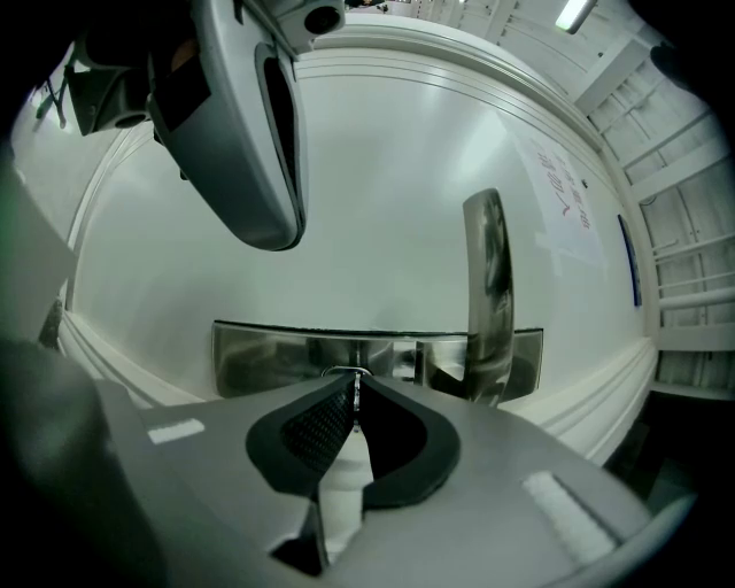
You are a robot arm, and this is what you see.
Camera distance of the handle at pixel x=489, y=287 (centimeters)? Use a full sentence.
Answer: The handle at pixel x=489, y=287 is at a depth of 7.6 cm.
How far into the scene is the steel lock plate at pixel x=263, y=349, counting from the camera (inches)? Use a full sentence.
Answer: The distance from the camera to the steel lock plate at pixel x=263, y=349 is 4.7 in.
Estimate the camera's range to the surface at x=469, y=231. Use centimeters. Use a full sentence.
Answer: The surface at x=469, y=231 has a depth from the camera of 8.8 cm.
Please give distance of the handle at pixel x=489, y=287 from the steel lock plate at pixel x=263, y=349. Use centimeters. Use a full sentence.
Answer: The estimated distance from the steel lock plate at pixel x=263, y=349 to the handle at pixel x=489, y=287 is 15.5 cm.
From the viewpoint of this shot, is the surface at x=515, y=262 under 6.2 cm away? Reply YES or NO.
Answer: NO
